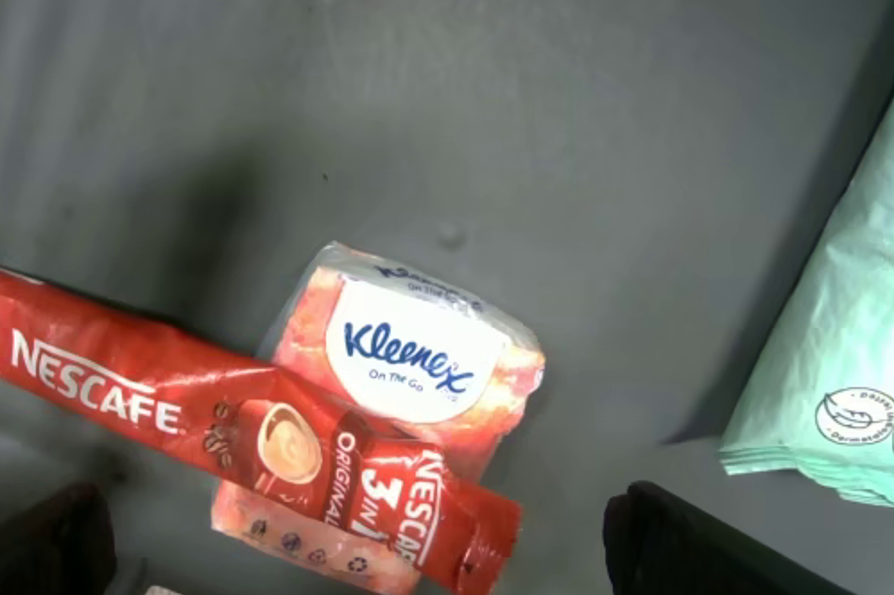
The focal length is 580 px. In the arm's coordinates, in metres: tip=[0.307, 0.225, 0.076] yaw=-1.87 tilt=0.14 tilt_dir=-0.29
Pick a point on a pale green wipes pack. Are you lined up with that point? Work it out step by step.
Pale green wipes pack: pixel (837, 411)
Spot straight below the gripper: (362, 445)
Gap right in the picture ≈ 0.101 m
Gap up in the picture ≈ 0.003 m
Picture right, in the arm's axes = (cos(yaw), sin(yaw)) = (cos(-1.87), sin(-1.87)) = (-0.295, -0.956)
Picture up, in the arm's axes = (-sin(yaw), cos(yaw)) = (0.956, -0.295)
Move = gap right * picture right + gap up * picture up = 0.101 * (-0.295, -0.956) + 0.003 * (0.956, -0.295) = (-0.027, -0.097) m
Goal = tip + move = (0.307, 0.225) + (-0.027, -0.097) = (0.280, 0.128) m
Distance to move = sqrt((-0.027)^2 + (-0.097)^2) = 0.101 m
Lined up (within 0.02 m)? 0.101 >= 0.02, so no
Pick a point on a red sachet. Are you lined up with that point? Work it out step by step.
Red sachet: pixel (189, 396)
Spot straight below the gripper: (362, 445)
Gap right in the picture ≈ -0.039 m
Gap up in the picture ≈ 0.003 m
Picture right, in the arm's axes = (cos(yaw), sin(yaw)) = (cos(-1.87), sin(-1.87)) = (-0.295, -0.956)
Picture up, in the arm's axes = (-sin(yaw), cos(yaw)) = (0.956, -0.295)
Move = gap right * picture right + gap up * picture up = -0.039 * (-0.295, -0.956) + 0.003 * (0.956, -0.295) = (0.014, 0.036) m
Goal = tip + move = (0.307, 0.225) + (0.014, 0.036) = (0.321, 0.261) m
Distance to move = sqrt(0.014^2 + 0.036^2) = 0.039 m
Lined up (within 0.02 m)? 0.039 >= 0.02, so no
